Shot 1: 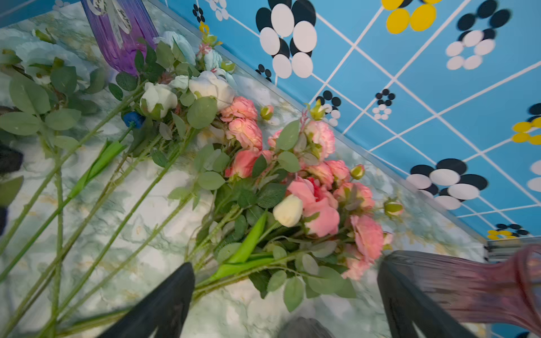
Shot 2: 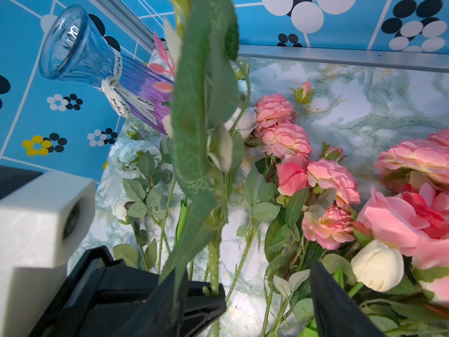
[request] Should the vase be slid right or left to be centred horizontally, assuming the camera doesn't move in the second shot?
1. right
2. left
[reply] 1
